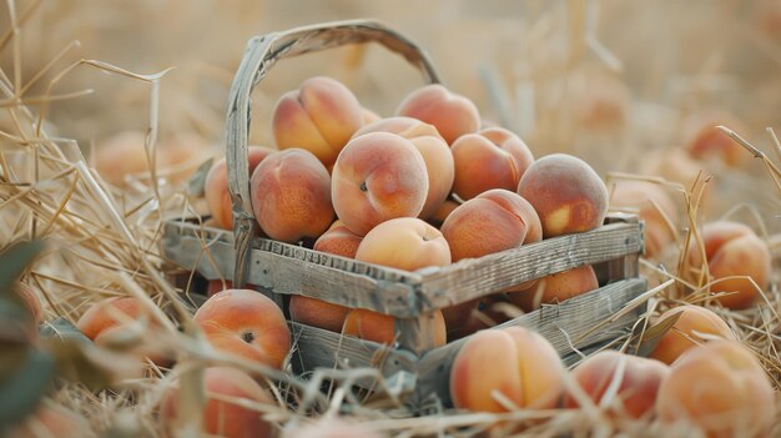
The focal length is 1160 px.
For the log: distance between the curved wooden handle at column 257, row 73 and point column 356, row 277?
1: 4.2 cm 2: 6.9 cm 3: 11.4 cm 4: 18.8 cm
4
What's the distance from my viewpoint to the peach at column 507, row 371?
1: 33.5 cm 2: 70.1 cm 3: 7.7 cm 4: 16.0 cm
2
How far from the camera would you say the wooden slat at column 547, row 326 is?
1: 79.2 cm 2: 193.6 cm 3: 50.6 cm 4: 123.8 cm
1
